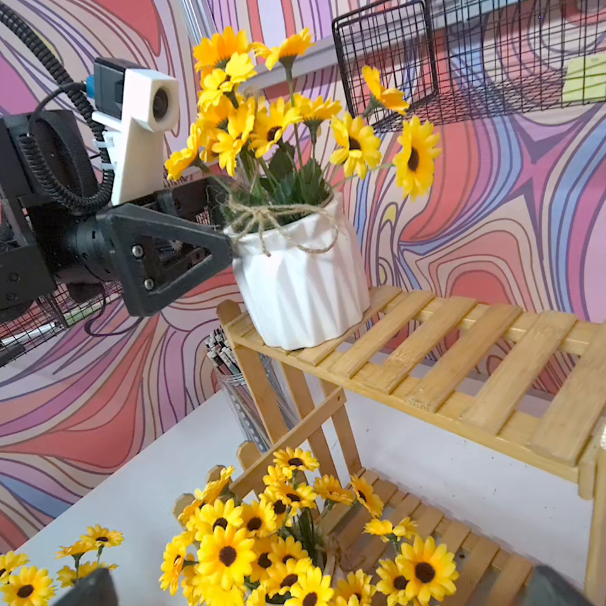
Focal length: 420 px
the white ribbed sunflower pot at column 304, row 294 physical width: 8.8 centimeters
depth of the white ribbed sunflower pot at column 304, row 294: 27.8 centimeters
